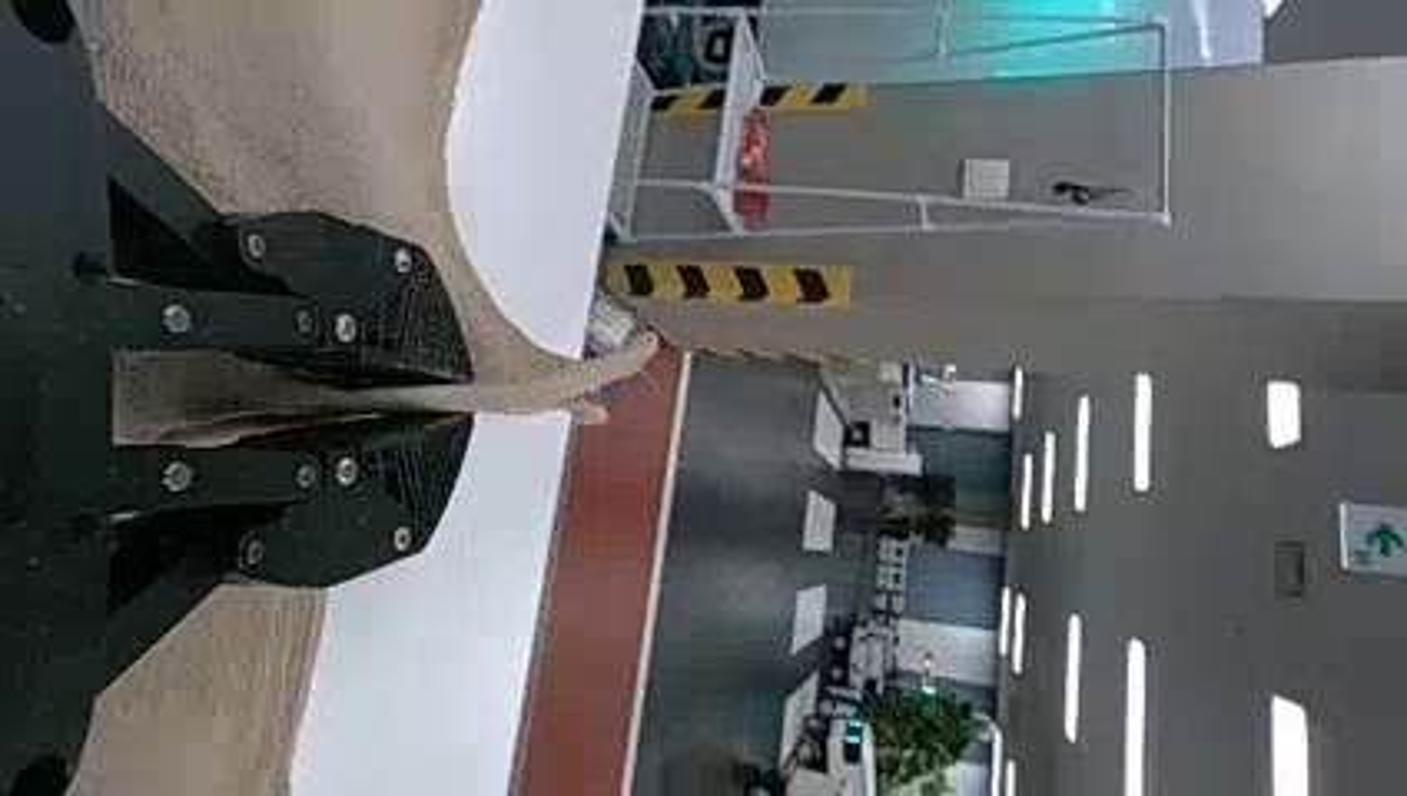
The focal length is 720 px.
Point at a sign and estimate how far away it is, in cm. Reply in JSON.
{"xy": [1368, 522], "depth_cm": 239.0}
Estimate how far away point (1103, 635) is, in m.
6.454
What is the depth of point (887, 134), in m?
2.206
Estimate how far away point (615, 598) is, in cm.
275.2
